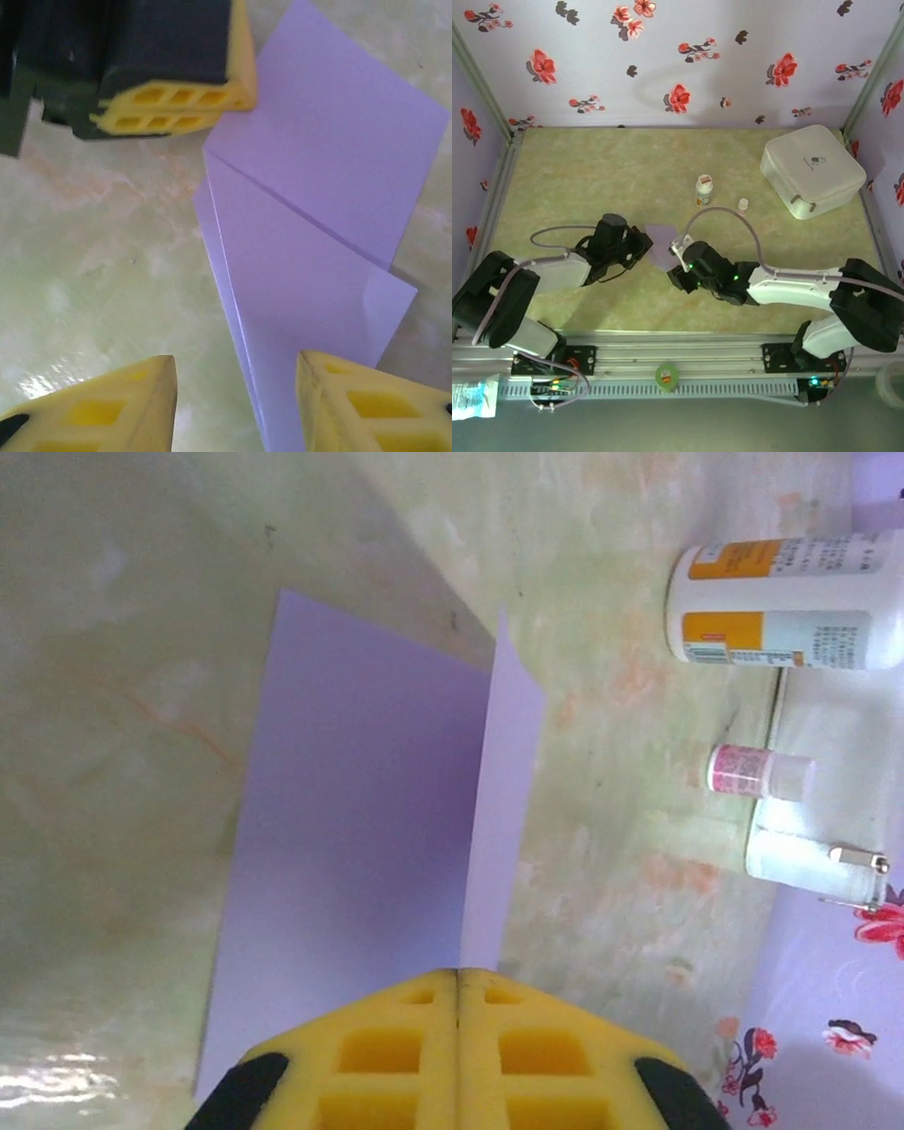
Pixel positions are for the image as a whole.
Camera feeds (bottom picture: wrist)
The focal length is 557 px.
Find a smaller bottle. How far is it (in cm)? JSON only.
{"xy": [758, 772], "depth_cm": 31.0}
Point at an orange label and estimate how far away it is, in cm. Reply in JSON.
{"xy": [724, 630], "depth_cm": 22.7}
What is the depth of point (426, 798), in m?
0.145
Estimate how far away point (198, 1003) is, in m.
0.106
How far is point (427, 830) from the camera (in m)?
0.148
